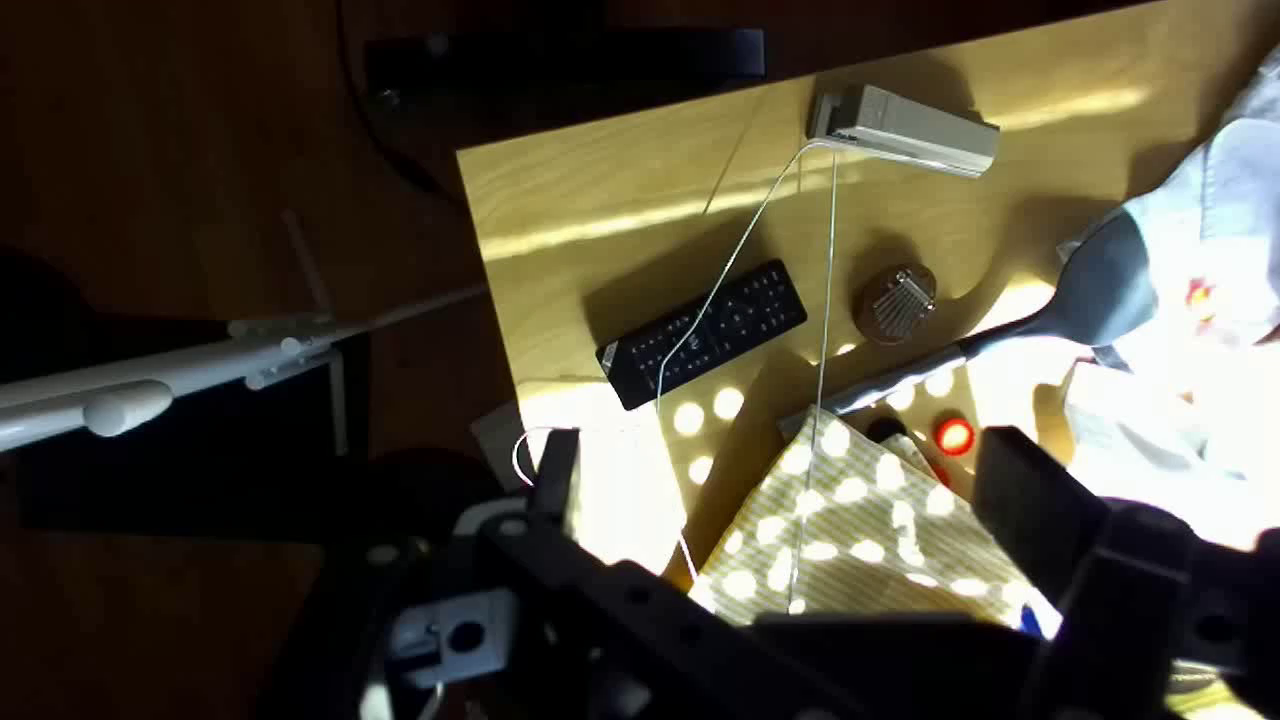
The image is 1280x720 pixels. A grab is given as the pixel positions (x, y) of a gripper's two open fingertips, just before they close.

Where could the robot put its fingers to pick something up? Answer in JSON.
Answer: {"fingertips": [[678, 290], [720, 374]]}

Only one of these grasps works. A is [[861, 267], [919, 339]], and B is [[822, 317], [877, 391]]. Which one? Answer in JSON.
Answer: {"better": "A", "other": "misses"}

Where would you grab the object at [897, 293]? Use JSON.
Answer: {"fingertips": [[863, 270], [920, 332]]}

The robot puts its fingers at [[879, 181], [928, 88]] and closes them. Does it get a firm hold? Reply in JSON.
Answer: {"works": true}

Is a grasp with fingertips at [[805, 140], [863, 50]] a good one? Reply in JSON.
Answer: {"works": false, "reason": "slips"}

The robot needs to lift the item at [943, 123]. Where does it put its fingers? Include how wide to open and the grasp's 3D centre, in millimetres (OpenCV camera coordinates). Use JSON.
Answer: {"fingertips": [[891, 175], [914, 93]], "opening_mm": 62, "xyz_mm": [195, -174, 554]}

